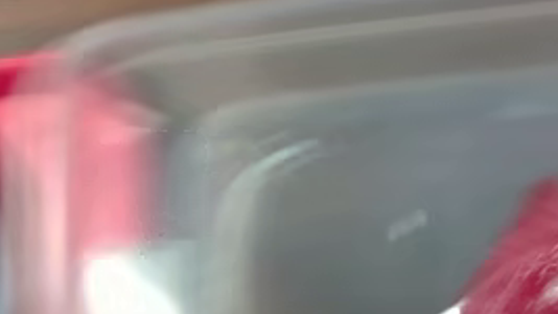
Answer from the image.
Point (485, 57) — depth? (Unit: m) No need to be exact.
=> Depth: 0.24 metres.
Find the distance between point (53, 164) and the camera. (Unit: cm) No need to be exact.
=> It's roughly 27 centimetres from the lens.
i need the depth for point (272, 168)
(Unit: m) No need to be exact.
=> 0.25 metres, roughly.
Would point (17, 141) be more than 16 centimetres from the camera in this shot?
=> Yes
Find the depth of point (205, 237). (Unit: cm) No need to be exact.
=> Point (205, 237) sits about 25 centimetres away.
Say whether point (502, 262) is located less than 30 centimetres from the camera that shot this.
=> Yes
